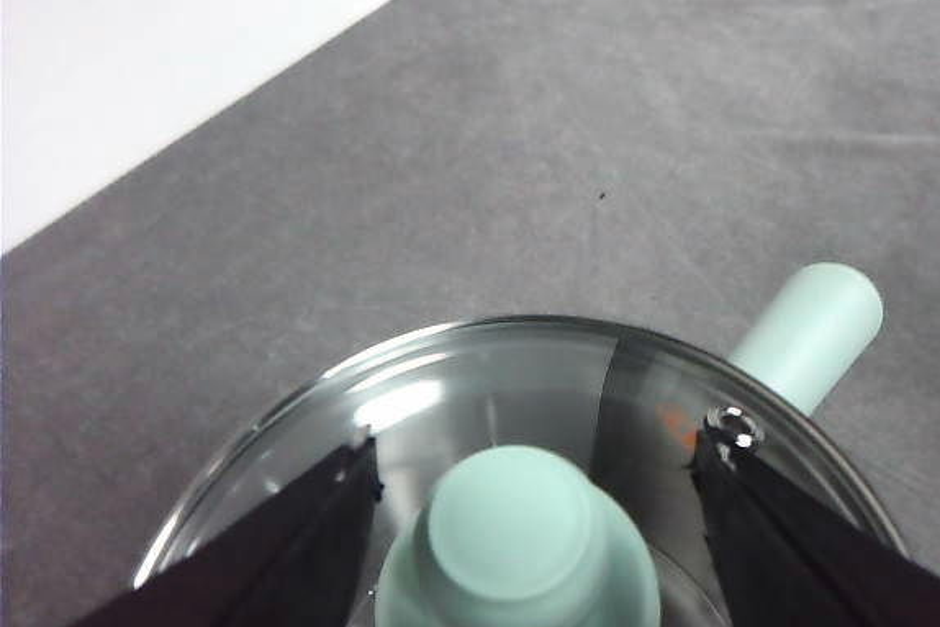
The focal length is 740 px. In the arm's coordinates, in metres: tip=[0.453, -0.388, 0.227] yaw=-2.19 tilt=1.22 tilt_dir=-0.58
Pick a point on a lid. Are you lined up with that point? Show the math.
Lid: pixel (613, 396)
Where the gripper would land if lowered vertically: (542, 454)
Offset right in the image ≈ 0.014 m
Offset up in the image ≈ 0.054 m
Image right, in the arm's axes = (cos(yaw), sin(yaw)) = (cos(-2.19), sin(-2.19)) = (-0.580, -0.814)
Image up, in the arm's axes = (-sin(yaw), cos(yaw)) = (0.814, -0.580)
Move = offset right × image right + offset up × image up = 0.014 × (-0.580, -0.814) + 0.054 × (0.814, -0.580) = (0.036, -0.043) m
Goal = tip + move = (0.453, -0.388) + (0.036, -0.043) = (0.489, -0.431) m
Length of the move = √(0.036² + (-0.043)²) = 0.056 m
Lined up (within 0.02 m)? 0.056 ≥ 0.02, so no
